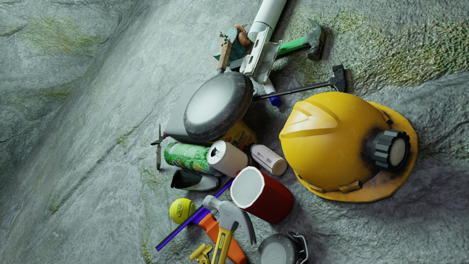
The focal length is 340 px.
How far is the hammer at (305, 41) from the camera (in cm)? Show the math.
Edges: (233, 71), (318, 23)
Physical span parallel to the image plane ≈ 27.0 cm
Apparent span = sqrt((318 - 233)^2 + (71 - 23)^2) = 98 px
Distance from the camera = focal length * physical span / apparent span = 340 * 27.0 / 98 = 93.7 cm
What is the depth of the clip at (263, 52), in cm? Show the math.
Edges: (270, 28), (252, 78)
Physical span parallel to the image plane ≈ 14.1 cm
Apparent span = sqrt((270 - 252)^2 + (78 - 28)^2) = 53 px
Distance from the camera = focal length * physical span / apparent span = 340 * 14.1 / 53 = 90.5 cm
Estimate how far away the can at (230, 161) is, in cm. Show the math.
Edges: (214, 142), (252, 165)
Physical span parallel to the image plane ≈ 10.0 cm
Apparent span = sqrt((252 - 214)^2 + (165 - 142)^2) = 44 px
Distance from the camera = focal length * physical span / apparent span = 340 * 10.0 / 44 = 77.3 cm
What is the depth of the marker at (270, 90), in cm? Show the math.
Edges: (267, 80), (279, 106)
Physical span parallel to the image plane ≈ 7.5 cm
Apparent span = sqrt((279 - 267)^2 + (106 - 80)^2) = 29 px
Distance from the camera = focal length * physical span / apparent span = 340 * 7.5 / 29 = 87.9 cm
